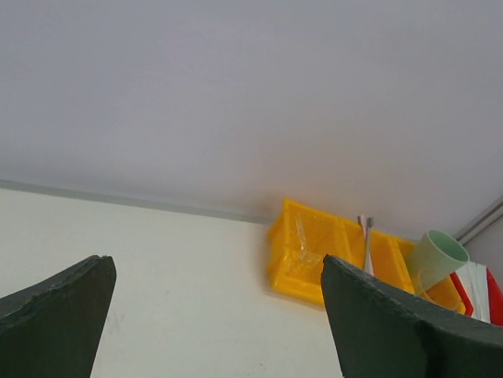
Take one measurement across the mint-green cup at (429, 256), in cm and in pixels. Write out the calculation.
Actual span ≈ 7.7 cm
Edge pixels: (419, 242), (444, 277)
Apparent span = √((444 − 419)² + (277 − 242)²) = 43 px
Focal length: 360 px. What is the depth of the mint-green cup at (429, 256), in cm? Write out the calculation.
Distance from the camera = focal length × actual span ÷ apparent span = 360 × 7.7 ÷ 43 = 64.5 cm
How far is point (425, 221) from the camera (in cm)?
87.0
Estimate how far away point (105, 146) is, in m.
0.60
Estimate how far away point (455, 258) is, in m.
0.68
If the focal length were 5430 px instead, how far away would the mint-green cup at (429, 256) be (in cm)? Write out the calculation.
Distance from the camera = focal length × actual span ÷ apparent span = 5430 × 7.7 ÷ 43 = 972.3 cm
